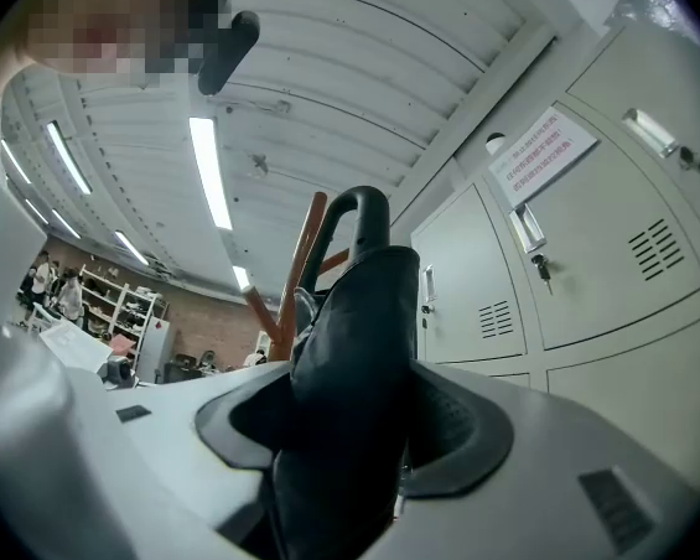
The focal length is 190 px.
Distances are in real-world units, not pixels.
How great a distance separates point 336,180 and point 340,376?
1820mm

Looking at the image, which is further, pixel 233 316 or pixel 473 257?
pixel 233 316

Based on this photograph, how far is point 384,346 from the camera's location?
0.284 feet

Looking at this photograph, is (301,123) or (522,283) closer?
(522,283)

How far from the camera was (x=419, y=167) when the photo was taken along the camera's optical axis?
134.4 cm

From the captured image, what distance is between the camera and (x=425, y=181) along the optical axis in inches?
52.05

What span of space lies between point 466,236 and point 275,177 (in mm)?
1796

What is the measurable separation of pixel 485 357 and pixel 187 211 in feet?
10.455

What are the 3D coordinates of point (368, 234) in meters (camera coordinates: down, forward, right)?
(-0.030, 0.121, 0.012)

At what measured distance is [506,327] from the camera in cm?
27.8

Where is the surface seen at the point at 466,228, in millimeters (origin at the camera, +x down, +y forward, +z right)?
(-127, 415, 293)

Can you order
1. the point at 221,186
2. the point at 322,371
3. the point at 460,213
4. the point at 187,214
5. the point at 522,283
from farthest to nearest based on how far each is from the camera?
the point at 187,214
the point at 221,186
the point at 460,213
the point at 522,283
the point at 322,371

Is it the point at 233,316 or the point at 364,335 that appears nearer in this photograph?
the point at 364,335

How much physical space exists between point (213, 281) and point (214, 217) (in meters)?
3.081

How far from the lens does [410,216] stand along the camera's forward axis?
5.187 feet

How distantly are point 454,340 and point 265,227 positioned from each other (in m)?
2.455

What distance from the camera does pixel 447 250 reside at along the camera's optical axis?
47.0 centimetres

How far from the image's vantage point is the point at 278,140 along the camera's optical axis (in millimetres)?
1258

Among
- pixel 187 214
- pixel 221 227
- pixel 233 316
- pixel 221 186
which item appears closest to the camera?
pixel 221 186

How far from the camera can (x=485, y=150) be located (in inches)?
33.58

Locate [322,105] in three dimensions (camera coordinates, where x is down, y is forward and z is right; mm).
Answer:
(-1231, 1013, -197)

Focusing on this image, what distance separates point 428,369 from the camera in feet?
0.291

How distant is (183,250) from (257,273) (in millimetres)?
1527
